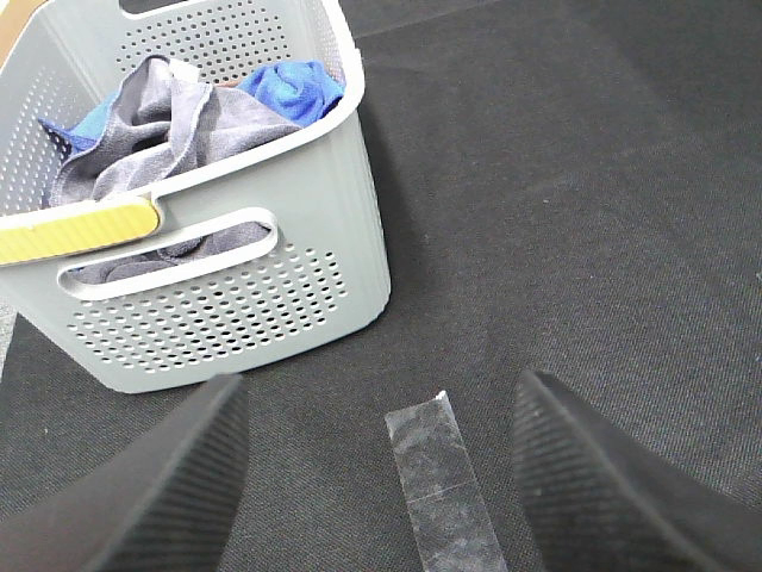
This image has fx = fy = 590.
The straight-line distance between the gripper tips and the small bright blue cloth at pixel (292, 89) is 43.7cm.
The straight-line distance between the gripper tips and the towel at pixel (156, 132) is 41.1cm.
The straight-line distance between the gripper tips and the grey perforated basket at pixel (228, 299) is 27.4cm.
